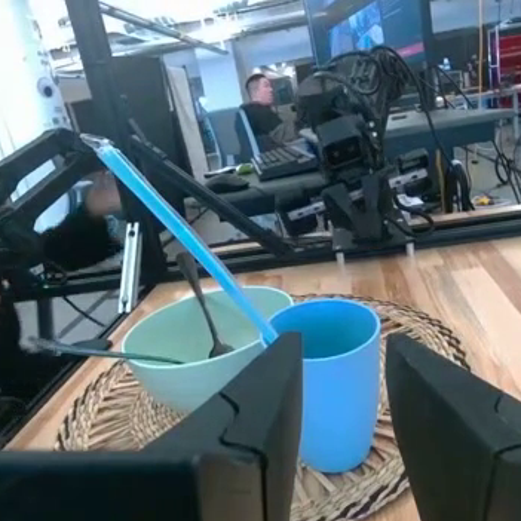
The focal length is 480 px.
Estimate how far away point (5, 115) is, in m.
3.588
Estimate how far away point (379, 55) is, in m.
0.717
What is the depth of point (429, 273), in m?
0.635
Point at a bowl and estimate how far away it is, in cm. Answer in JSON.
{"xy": [171, 333], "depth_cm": 45.1}
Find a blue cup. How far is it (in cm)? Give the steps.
Position in the image: (336, 324)
Edges: (320, 300), (357, 465)
Apparent size = √((357 − 320)² + (465 − 300)²) = 169 px
Actual size ≈ 11.3 cm
Depth = focal length × actual size / apparent size = 480 × 11.3 / 169 = 32.1 cm
